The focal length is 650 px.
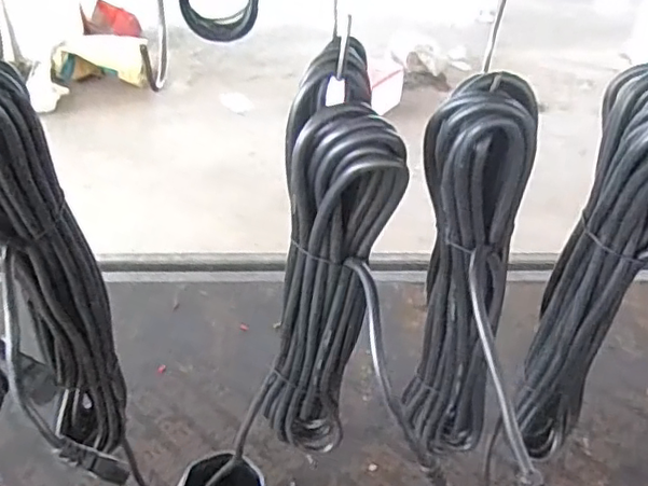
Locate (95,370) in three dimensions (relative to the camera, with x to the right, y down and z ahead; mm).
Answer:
(-183, 102, 513)

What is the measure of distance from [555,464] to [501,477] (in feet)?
0.294

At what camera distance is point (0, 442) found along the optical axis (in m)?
0.917

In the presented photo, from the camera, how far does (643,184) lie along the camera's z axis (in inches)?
14.75

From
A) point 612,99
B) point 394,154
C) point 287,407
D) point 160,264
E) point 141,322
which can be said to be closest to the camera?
point 394,154

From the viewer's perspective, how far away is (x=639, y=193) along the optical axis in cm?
38.1

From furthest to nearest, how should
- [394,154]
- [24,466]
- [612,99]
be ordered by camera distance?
[24,466] > [612,99] > [394,154]

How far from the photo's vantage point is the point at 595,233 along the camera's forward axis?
1.398 feet

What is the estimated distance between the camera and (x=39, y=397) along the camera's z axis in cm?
48.4

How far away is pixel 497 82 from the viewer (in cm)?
36.3

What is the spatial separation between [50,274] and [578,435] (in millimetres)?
847

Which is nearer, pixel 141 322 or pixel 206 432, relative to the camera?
pixel 206 432

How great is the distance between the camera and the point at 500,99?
0.361 meters

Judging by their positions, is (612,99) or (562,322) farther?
(562,322)

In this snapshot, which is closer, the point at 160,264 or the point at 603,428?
the point at 603,428

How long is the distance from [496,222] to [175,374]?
0.810 m

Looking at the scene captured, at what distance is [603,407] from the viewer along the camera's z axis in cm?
104.5

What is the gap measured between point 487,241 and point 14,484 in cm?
78.9

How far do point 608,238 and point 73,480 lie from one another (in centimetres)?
80.8

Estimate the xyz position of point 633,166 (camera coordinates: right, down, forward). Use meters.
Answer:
(0.177, -0.044, 0.372)

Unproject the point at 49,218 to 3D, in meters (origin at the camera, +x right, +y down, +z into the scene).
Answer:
(-0.177, -0.016, 0.412)

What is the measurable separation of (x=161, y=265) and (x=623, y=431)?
0.892 meters

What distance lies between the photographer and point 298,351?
19.63 inches
